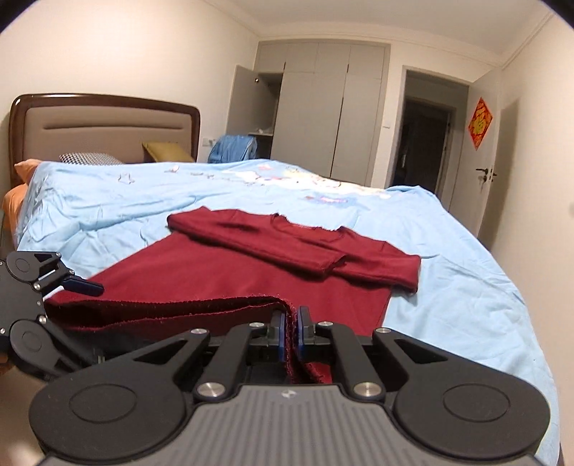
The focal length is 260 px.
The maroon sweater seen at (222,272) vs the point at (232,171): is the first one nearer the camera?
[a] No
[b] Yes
[b] Yes

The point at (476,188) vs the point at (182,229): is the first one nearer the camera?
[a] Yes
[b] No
[b] No

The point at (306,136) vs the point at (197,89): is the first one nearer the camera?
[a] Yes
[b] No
[b] No

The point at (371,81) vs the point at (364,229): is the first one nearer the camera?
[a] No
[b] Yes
[a] No

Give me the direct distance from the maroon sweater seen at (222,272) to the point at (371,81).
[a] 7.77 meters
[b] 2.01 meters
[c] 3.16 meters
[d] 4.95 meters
[c] 3.16 meters

